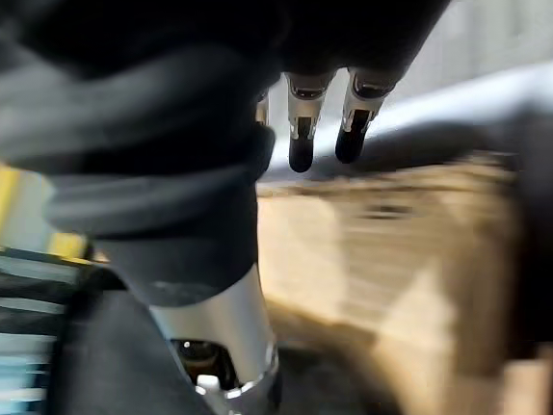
Query: At what distance from the camera does the spot at pixel (473, 220) appear? Tell me briefly.
Result: I'd estimate 141 mm.
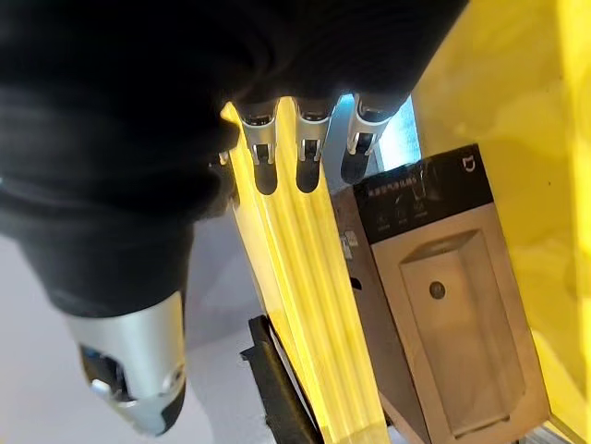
Query: At what distance from the camera does the spot at pixel (572, 104) appear? Tell me briefly.
Result: I'd estimate 329 mm.
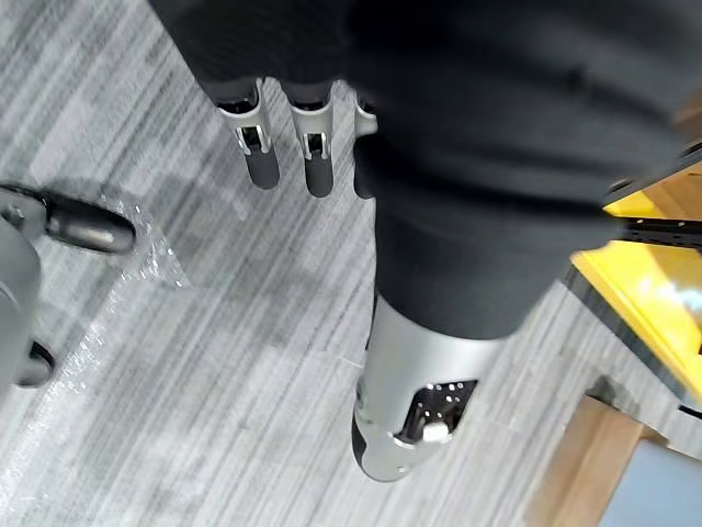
Query: At what distance from the camera does the spot at pixel (563, 472) appear? Tell me briefly.
Result: I'd estimate 1115 mm.
